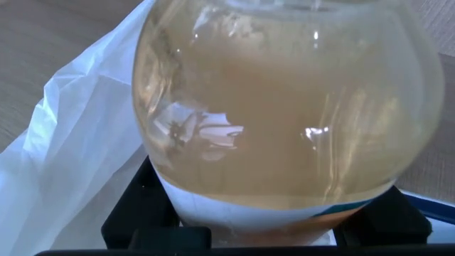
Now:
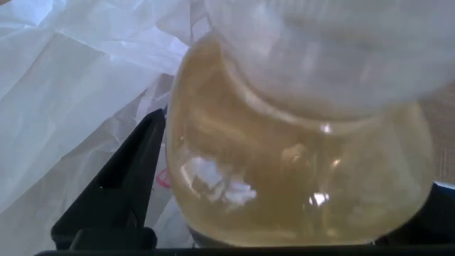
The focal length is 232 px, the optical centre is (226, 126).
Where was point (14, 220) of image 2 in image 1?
[79, 226]
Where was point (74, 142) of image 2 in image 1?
[120, 163]
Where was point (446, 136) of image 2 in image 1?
[443, 151]
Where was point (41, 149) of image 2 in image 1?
[96, 169]
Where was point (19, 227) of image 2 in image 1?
[83, 233]
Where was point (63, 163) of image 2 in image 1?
[112, 180]
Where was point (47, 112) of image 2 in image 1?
[100, 139]
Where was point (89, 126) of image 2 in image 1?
[132, 148]
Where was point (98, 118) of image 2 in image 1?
[139, 142]
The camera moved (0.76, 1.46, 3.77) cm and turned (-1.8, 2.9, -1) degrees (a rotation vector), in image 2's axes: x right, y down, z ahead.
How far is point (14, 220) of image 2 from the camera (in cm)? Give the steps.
In image 1: (79, 226)
Lens distortion: small
Corrected for the turn = (79, 226) rotated by (1.8, -2.9, 1) degrees = (62, 218)
Parallax in x = 62 − 14 = 48 px
Pixels from centre = 62 − 226 = -164 px
Depth = (focal length × move right − pixels from centre × move ahead) / parallax = (232 × 0.76 − (-164) × 3.77) / 48 = (176.32 − (-618.28)) / 48 = 794.6 / 48 = 16.6 cm
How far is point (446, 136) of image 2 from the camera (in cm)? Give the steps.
In image 1: (443, 151)
Lens distortion: small
Corrected for the turn = (443, 151) rotated by (1.8, -2.9, 1) degrees = (421, 146)
Parallax in x = 421 − 446 = -25 px
Pixels from centre = 421 − 226 = 195 px
Depth = (focal length × move right − pixels from centre × move ahead) / parallax = (232 × 0.76 − 195 × 3.77) / (-25) = (176.32 − 735.15) / (-25) = -558.83 / (-25) = 22.4 cm
